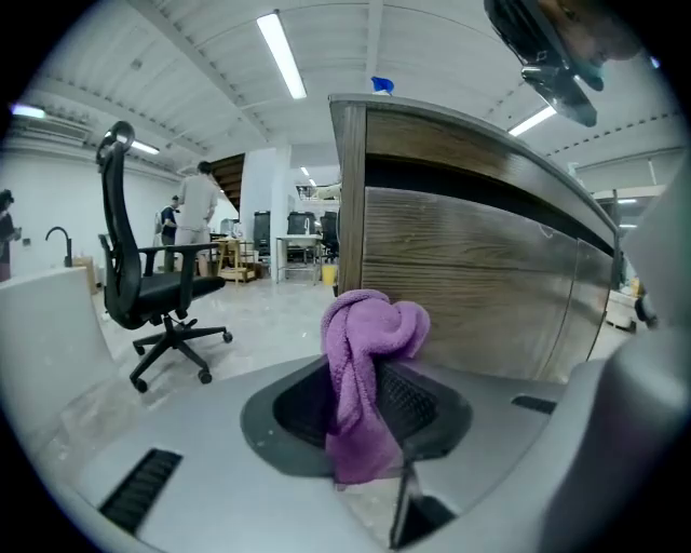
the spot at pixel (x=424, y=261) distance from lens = 0.132 m
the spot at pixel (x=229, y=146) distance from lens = 2.356 m
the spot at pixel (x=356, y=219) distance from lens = 0.126 m
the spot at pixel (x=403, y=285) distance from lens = 0.135 m
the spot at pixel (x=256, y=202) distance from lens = 2.901 m
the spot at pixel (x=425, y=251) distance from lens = 0.130 m
